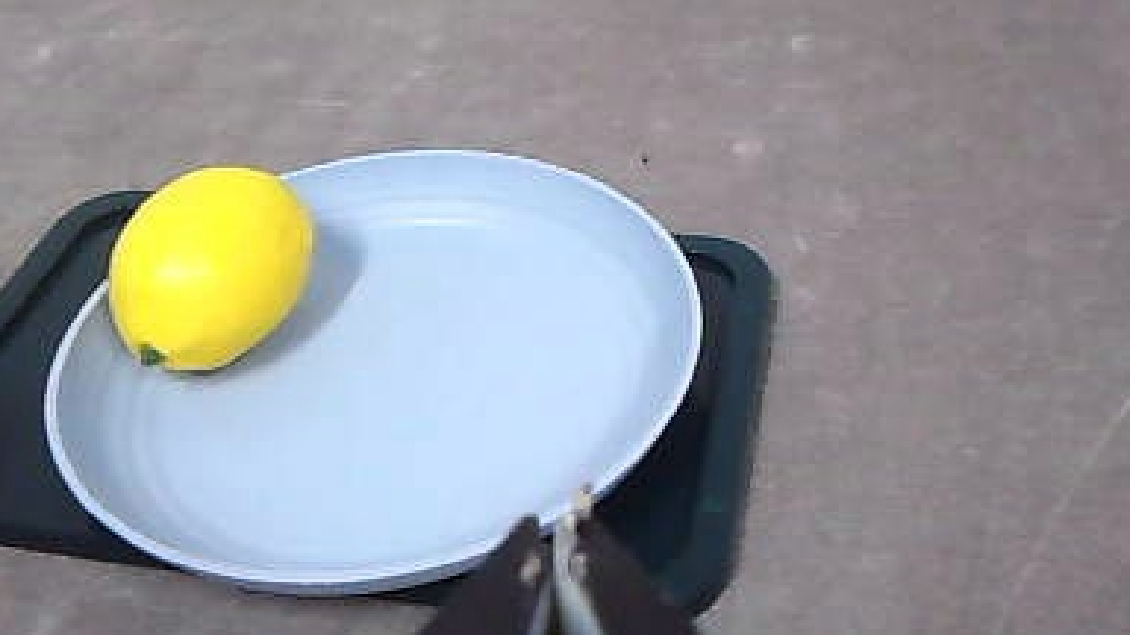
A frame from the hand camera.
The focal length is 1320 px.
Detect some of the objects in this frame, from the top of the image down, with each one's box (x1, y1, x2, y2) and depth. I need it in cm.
1. light blue plate: [44, 150, 700, 594], 43.3 cm
2. yellow lemon: [109, 168, 315, 370], 40.4 cm

